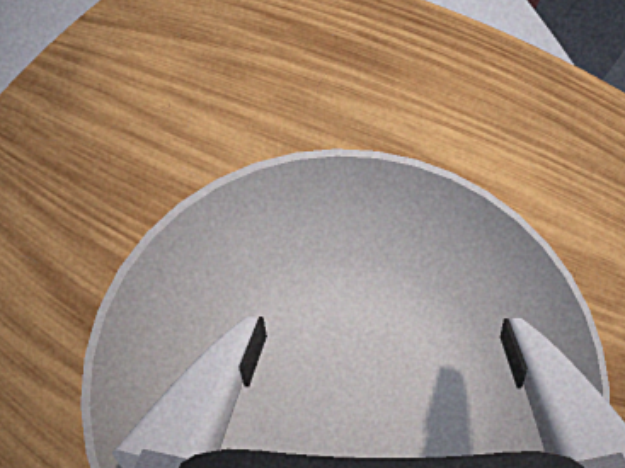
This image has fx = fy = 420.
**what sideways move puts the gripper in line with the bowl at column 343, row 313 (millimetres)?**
My estimate is 15 mm left.

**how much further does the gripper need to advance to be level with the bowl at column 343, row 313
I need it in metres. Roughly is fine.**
It's 0.02 m.

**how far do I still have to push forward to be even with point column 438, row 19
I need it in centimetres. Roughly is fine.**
Something like 19 cm.

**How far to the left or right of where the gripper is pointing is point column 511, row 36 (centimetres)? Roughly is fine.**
9 cm right, roughly.

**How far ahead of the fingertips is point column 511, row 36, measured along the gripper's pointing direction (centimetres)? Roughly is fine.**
About 19 cm.

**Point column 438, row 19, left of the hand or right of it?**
My answer: right.

